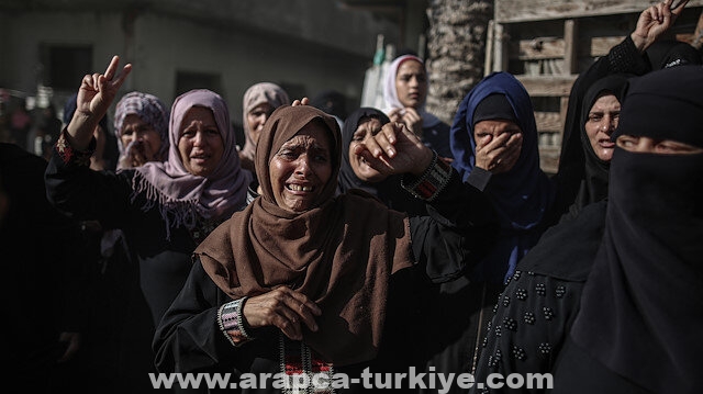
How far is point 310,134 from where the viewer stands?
2.07 meters

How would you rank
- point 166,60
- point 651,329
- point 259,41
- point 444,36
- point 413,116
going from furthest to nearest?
point 259,41, point 166,60, point 444,36, point 413,116, point 651,329

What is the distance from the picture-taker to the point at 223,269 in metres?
2.01

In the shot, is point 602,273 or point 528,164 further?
point 528,164

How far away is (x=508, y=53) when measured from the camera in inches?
158

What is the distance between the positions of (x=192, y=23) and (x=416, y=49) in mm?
5646

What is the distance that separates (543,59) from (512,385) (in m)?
2.80

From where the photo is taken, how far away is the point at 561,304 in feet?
5.39

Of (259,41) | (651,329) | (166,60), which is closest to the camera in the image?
(651,329)

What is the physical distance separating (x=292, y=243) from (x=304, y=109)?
1.63ft

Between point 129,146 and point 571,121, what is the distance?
244cm

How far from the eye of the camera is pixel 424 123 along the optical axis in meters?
4.54

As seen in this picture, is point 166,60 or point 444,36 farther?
point 166,60

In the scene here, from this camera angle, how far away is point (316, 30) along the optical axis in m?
14.8

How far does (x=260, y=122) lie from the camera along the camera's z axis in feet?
14.4

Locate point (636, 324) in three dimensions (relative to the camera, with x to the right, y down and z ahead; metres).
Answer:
(0.75, 0.33, 1.50)

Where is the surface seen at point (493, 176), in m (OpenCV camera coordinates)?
(0.63, -0.09, 2.53)

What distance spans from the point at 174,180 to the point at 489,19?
152 inches

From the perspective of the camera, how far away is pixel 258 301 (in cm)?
191

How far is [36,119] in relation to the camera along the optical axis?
9.78 metres

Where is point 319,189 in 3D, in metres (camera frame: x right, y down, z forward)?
(-0.12, -0.03, 2.09)

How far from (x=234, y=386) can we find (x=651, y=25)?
2540 millimetres

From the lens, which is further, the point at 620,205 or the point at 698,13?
the point at 698,13
